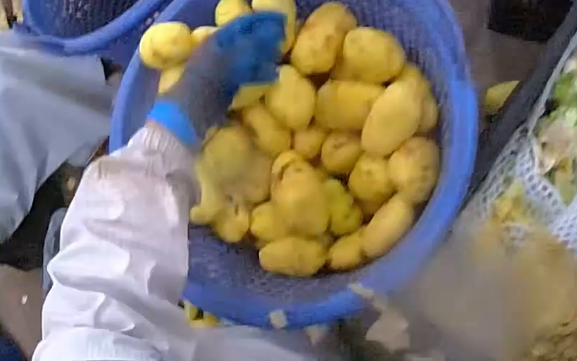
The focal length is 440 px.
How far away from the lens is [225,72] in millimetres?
418

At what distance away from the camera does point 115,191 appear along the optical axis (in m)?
0.329

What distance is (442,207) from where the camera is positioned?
17.03 inches

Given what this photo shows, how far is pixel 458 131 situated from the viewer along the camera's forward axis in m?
0.420

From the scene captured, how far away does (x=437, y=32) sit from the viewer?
42.3cm

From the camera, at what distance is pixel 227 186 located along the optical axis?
0.627m

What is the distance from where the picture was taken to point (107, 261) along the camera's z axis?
0.997 feet

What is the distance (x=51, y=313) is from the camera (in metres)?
0.294
